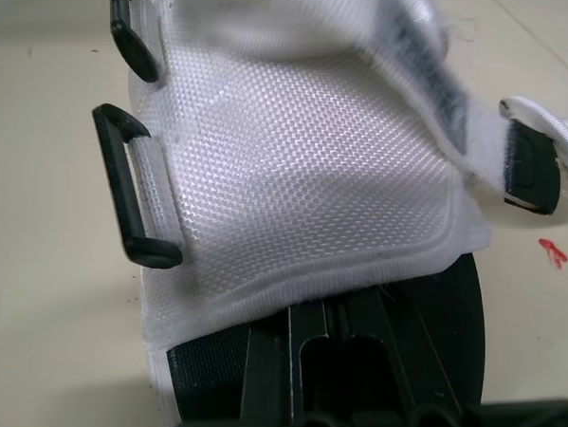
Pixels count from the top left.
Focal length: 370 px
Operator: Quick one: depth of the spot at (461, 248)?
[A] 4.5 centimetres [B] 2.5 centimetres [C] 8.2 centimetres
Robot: C
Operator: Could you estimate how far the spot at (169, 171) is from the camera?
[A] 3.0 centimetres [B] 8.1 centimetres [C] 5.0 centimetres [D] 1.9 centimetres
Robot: B
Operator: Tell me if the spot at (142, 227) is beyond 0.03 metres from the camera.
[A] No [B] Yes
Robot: B
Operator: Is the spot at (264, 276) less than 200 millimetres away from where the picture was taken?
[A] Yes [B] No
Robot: A
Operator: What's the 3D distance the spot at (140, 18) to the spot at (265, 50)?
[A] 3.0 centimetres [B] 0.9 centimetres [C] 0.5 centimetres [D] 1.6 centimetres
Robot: A
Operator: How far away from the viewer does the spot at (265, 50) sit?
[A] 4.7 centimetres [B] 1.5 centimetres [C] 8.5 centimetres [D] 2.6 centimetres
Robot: C
